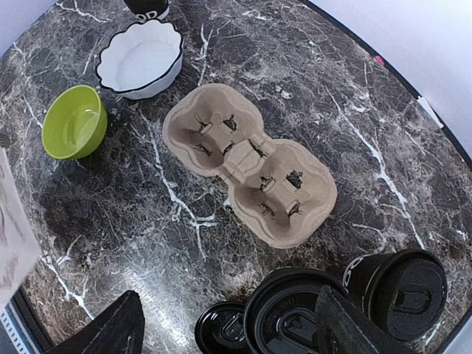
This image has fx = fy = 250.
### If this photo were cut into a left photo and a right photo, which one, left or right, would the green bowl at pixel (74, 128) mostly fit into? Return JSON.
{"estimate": "left"}

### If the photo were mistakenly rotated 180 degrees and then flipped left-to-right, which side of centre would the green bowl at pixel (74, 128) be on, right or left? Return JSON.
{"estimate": "left"}

